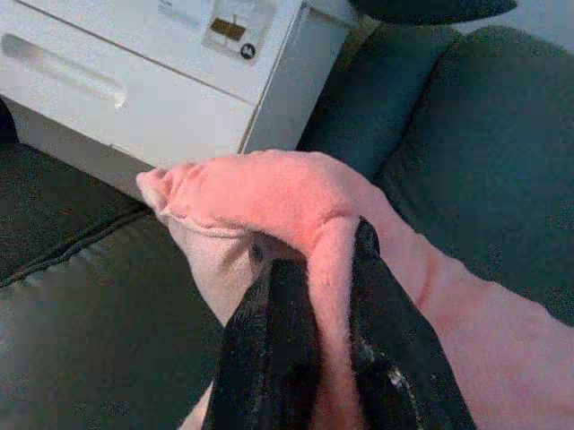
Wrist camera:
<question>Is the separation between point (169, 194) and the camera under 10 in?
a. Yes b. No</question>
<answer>a</answer>
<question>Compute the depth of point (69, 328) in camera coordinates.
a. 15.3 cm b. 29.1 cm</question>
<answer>b</answer>
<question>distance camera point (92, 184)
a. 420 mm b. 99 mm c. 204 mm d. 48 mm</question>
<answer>a</answer>
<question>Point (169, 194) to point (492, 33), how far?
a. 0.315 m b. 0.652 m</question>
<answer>b</answer>
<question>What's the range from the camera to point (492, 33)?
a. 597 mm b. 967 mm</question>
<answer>a</answer>
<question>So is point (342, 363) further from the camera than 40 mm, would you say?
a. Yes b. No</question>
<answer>a</answer>
